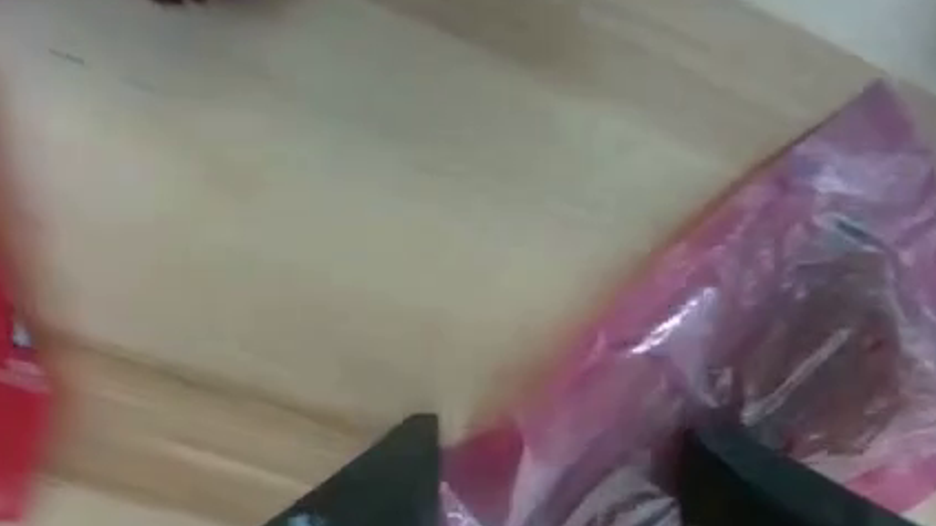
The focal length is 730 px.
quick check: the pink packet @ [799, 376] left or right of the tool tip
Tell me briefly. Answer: Hmm, right.
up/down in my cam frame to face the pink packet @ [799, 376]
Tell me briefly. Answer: Up in the wrist-cam view.
